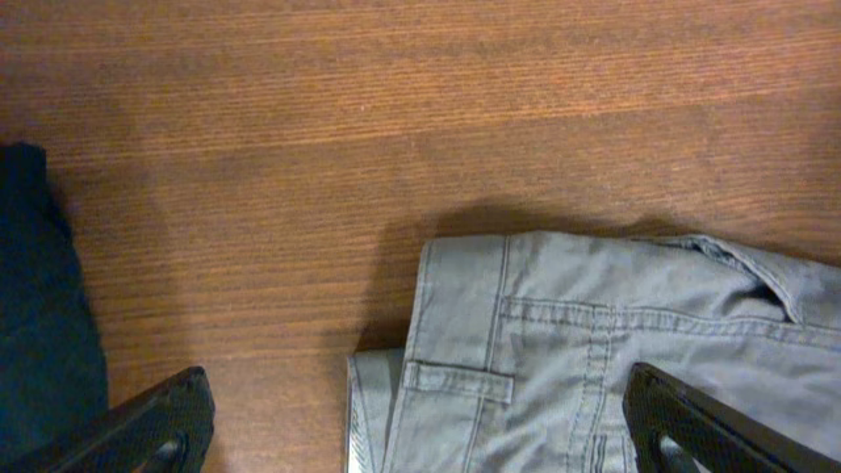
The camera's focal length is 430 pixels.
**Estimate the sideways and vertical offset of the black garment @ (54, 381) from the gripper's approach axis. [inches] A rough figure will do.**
6in to the left; 2in down

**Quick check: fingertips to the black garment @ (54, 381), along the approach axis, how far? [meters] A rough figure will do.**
0.06m

